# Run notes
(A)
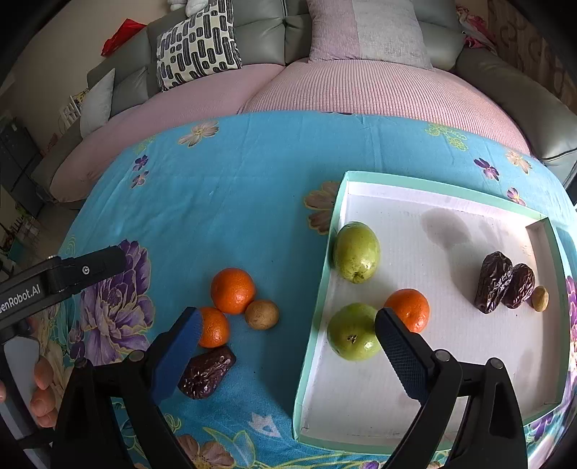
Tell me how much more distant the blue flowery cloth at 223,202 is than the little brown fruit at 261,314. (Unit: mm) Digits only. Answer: 91
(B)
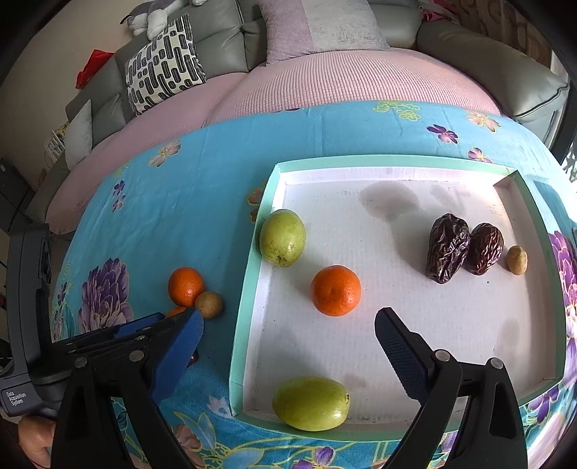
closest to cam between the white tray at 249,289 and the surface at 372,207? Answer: white tray at 249,289
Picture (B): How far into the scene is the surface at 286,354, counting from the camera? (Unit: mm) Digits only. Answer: 155
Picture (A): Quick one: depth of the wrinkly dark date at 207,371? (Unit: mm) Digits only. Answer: 141
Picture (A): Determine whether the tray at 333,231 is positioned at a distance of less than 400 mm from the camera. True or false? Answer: True
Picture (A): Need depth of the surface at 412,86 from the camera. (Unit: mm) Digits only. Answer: 335
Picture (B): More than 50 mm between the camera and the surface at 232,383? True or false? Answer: True
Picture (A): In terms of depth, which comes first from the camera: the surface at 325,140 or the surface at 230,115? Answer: surface at 325,140
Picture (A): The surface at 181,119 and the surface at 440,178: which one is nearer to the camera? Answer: surface at 440,178
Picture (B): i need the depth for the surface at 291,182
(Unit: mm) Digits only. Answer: 229
